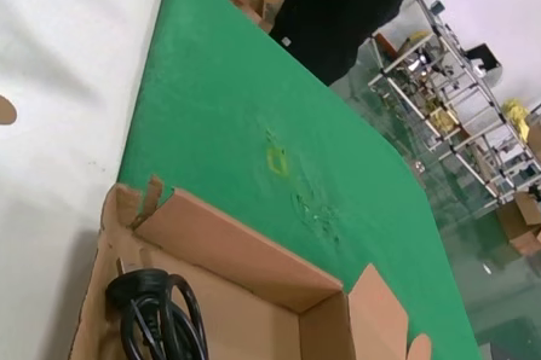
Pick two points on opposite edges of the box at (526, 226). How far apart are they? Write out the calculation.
True size: about 60.1 cm
Edge pixels: (510, 201), (540, 249)
Size in the image = sqrt((540 - 510)^2 + (249 - 201)^2) = 57 px
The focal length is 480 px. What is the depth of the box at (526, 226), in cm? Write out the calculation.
Distance = focal length * true size / size in the image = 480 * 60.1 / 57 = 506.1 cm
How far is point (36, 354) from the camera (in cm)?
25.0
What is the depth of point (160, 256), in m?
0.34
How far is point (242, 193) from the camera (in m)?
0.46
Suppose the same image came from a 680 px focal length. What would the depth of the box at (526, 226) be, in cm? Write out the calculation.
Distance = focal length * true size / size in the image = 680 * 60.1 / 57 = 717.0 cm
